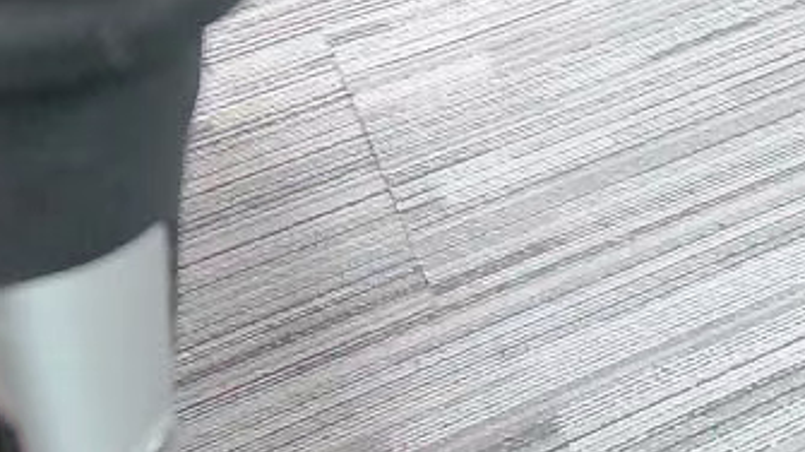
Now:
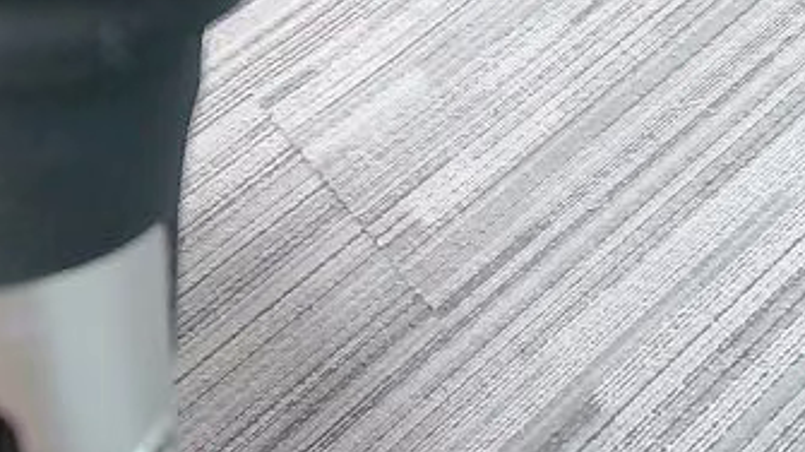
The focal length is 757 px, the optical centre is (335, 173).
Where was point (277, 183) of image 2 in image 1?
[320, 119]
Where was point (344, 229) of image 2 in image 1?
[370, 183]
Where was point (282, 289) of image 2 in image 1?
[294, 219]
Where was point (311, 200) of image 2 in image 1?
[346, 145]
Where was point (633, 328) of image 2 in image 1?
[615, 366]
